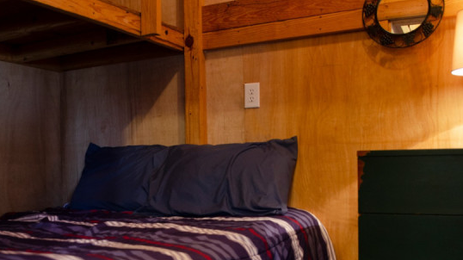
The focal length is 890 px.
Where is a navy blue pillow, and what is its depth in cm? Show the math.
Location: (224, 180)
Edge pixels: (148, 190), (293, 170)
Size in the image = √((293 - 148)² + (190 - 170)²) = 146 px
Real size ≈ 60.1 cm
Depth = focal length · real size / size in the image = 890 · 60.1 / 146 = 366.4 cm
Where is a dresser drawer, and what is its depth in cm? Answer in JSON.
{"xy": [441, 244], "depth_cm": 306.8}
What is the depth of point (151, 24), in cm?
362.1
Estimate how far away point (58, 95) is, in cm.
451.2
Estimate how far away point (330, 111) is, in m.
3.731
